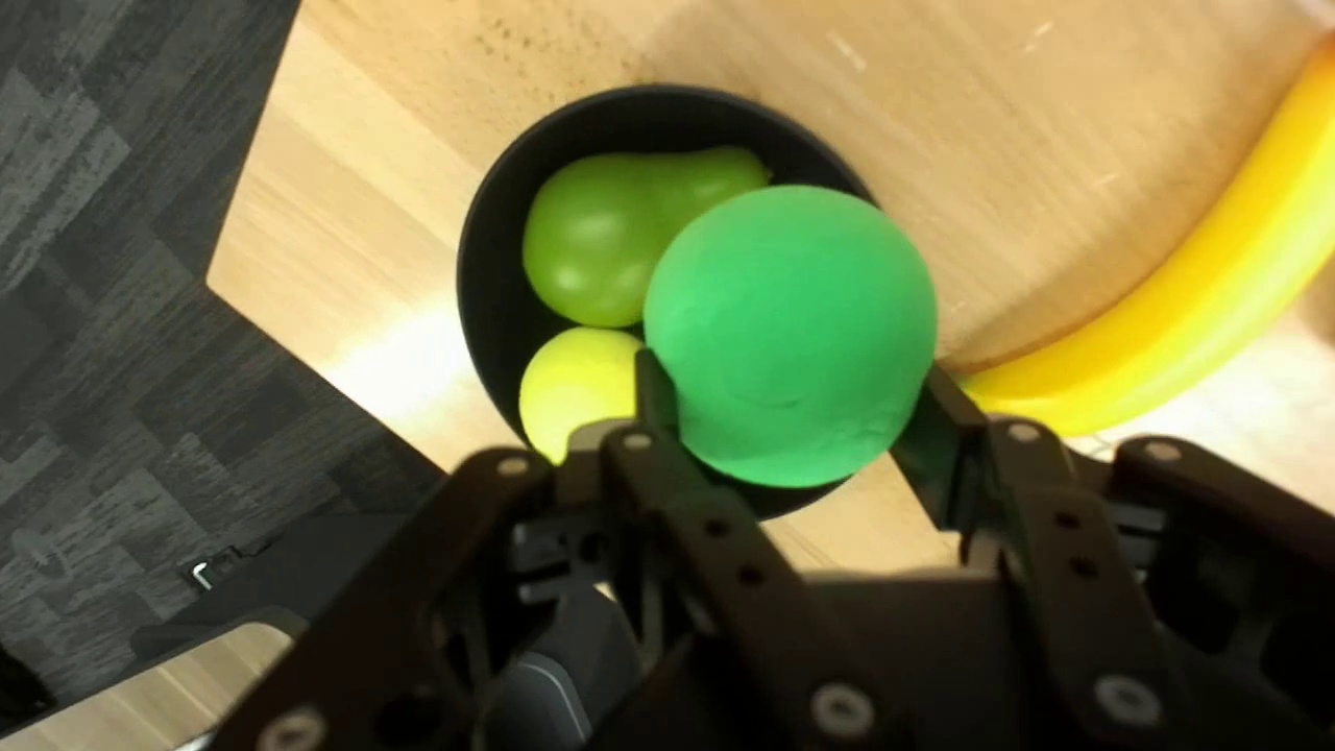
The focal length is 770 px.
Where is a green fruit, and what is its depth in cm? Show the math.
Pixel: (597, 242)
Edges: (544, 303), (685, 152)
Size in pixels = sqrt((685 - 544)^2 + (303 - 152)^2) = 207 px
Physical size: about 7.6 cm
Depth = focal length * physical size / size in pixels = 770 * 7.6 / 207 = 28.3 cm
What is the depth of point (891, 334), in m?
0.14
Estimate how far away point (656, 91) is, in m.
0.24
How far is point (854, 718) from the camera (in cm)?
6.7
